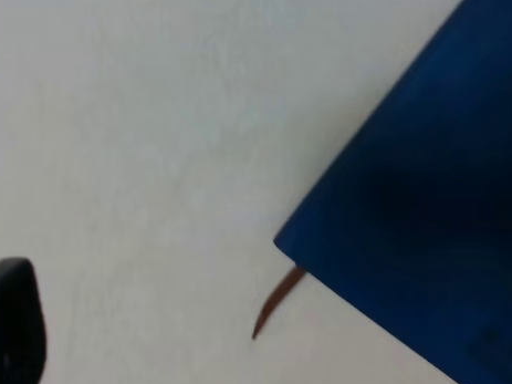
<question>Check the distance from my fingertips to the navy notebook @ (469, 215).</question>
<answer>7.6 inches</answer>
